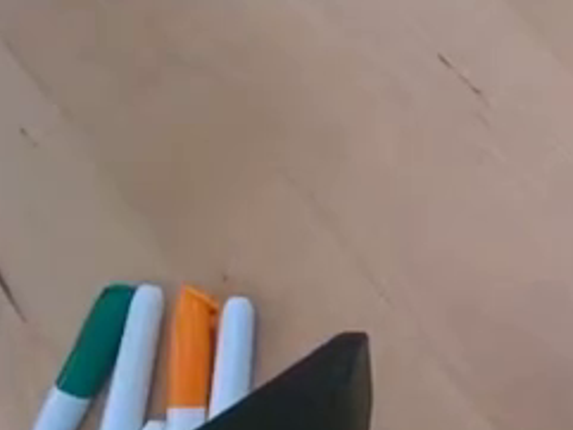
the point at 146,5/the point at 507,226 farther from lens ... the point at 146,5
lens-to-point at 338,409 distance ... 8.4 centimetres
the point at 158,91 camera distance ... 29.1 centimetres
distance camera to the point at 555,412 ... 21.8 centimetres
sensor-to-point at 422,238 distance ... 24.5 centimetres
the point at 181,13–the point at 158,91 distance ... 3.0 centimetres
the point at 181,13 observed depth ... 29.5 centimetres
